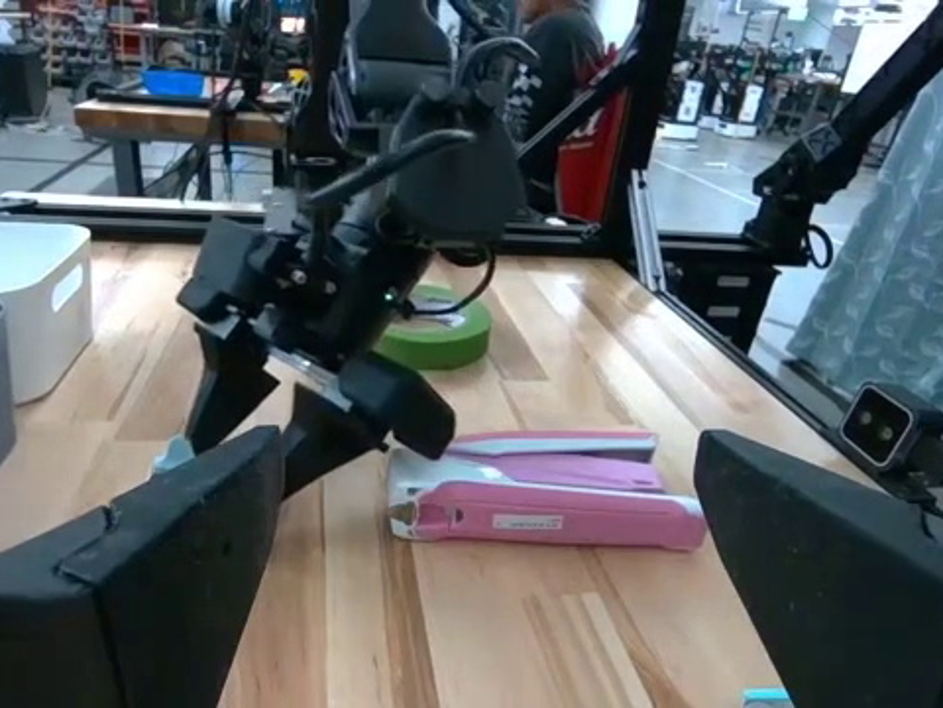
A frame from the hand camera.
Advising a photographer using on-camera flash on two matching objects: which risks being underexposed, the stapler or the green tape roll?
the green tape roll

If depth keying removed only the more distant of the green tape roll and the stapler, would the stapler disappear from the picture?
no

